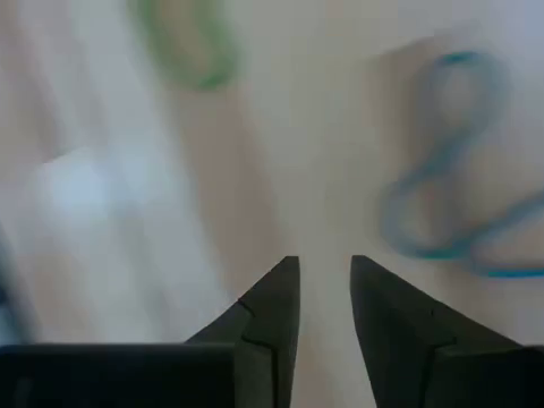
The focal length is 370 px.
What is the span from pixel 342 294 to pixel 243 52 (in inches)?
4.11

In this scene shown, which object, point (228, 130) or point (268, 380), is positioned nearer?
point (268, 380)

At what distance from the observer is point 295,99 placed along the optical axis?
0.463ft

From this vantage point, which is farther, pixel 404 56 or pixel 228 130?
pixel 228 130

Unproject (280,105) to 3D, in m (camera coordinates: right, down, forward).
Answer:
(0.003, -0.038, 0.144)

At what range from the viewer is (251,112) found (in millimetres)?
149

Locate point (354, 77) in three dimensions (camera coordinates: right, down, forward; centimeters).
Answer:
(3.0, -4.5, 13.1)

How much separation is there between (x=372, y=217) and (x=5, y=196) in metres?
0.203

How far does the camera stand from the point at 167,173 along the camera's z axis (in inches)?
6.71

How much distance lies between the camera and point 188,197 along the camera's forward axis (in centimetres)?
16.8

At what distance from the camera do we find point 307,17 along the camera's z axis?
0.438 feet

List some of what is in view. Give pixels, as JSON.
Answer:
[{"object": "grey-blue band", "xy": [496, 223]}]

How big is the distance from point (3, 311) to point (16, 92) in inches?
5.33

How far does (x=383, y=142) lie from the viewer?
5.19 inches

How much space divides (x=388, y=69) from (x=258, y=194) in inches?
2.71

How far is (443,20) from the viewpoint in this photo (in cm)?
11.7

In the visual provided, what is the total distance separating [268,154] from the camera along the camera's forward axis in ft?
0.492
